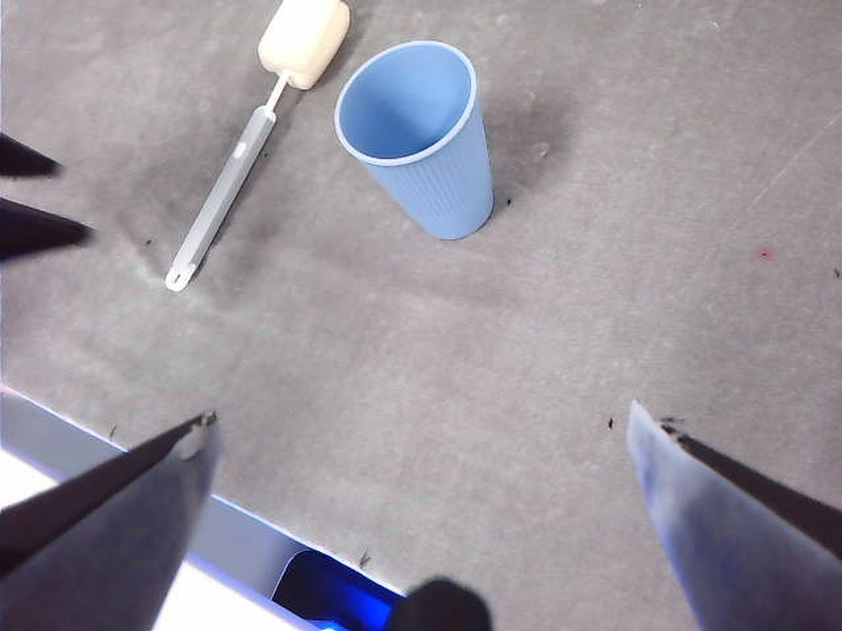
> To reach the grey handle, what x, y, z offset in cm should be added to the fingertip position? Axes are the camera's: x forward, y right, z down.
(35.2, -15.1, -15.9)
> To reach the blue ribbed cup, what x, y, z offset in cm should be added to the fingertip position? Axes are the camera's: x forward, y right, z down.
(25.0, -1.5, -15.3)
